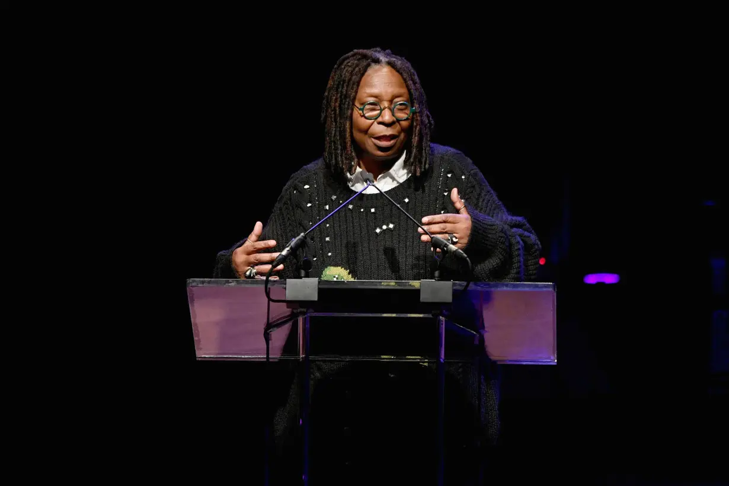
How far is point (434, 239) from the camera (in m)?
8.660
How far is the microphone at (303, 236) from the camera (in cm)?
871.2
